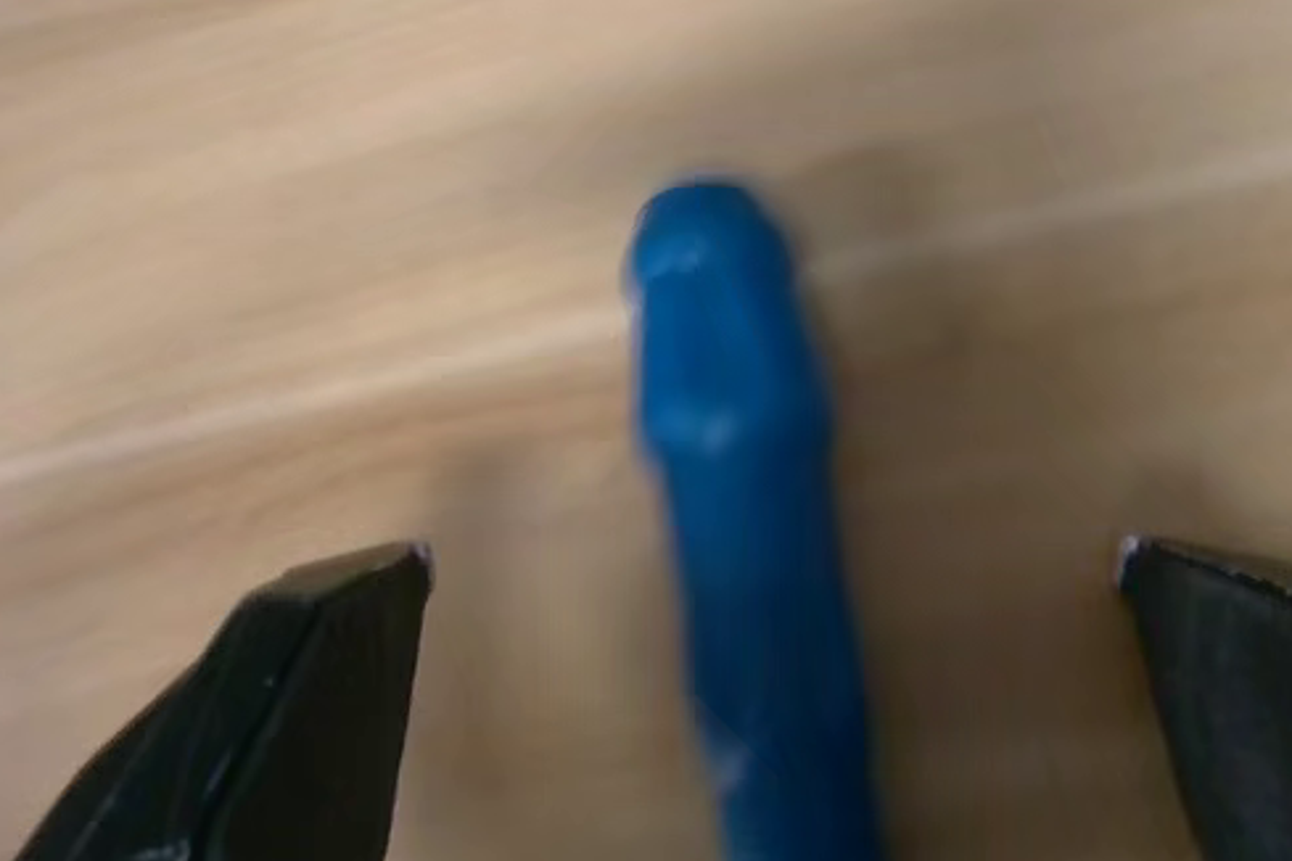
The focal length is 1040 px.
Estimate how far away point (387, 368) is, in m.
0.129
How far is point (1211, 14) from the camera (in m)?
0.125
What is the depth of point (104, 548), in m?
0.128
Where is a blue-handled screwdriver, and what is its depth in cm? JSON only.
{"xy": [749, 698], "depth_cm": 9.8}
